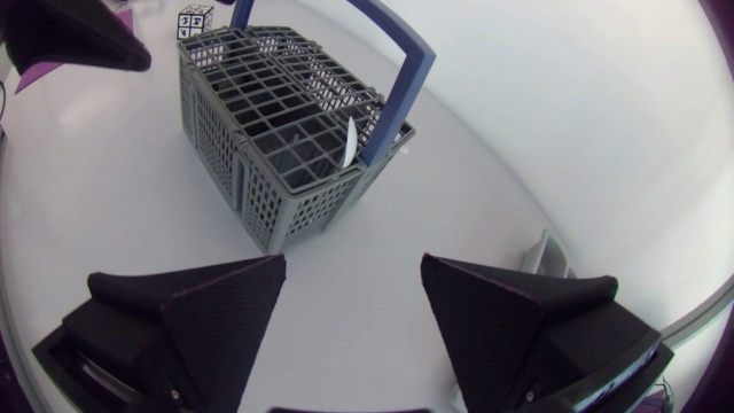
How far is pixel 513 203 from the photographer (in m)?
0.484

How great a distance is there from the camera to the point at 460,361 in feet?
0.227

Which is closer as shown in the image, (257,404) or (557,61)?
(257,404)

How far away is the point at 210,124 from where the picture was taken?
19.4cm

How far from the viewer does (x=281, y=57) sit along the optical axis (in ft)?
0.729

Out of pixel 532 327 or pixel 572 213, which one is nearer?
pixel 532 327

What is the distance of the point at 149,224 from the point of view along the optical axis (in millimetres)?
198

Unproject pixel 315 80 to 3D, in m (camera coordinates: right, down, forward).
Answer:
(-0.038, -0.104, 0.224)

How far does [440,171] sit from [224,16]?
2.057 ft

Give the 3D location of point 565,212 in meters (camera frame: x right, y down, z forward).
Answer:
(0.534, 0.049, 0.507)

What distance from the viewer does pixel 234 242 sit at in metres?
0.231

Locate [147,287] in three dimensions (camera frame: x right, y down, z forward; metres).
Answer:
(-0.047, 0.021, 0.041)

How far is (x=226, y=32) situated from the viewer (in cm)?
21.6

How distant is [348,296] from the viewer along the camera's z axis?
0.809ft

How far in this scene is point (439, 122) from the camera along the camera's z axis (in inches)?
21.08

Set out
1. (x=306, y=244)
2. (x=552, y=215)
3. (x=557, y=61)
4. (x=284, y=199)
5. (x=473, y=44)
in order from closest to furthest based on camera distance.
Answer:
(x=284, y=199)
(x=306, y=244)
(x=557, y=61)
(x=473, y=44)
(x=552, y=215)

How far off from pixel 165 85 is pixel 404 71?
371 mm

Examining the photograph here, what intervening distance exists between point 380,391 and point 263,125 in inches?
10.11

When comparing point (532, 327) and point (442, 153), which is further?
point (442, 153)

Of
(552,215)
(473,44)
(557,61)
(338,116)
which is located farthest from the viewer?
(552,215)

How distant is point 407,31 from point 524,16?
508 mm

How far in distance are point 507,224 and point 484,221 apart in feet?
0.242

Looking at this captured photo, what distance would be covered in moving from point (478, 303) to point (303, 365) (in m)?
0.194
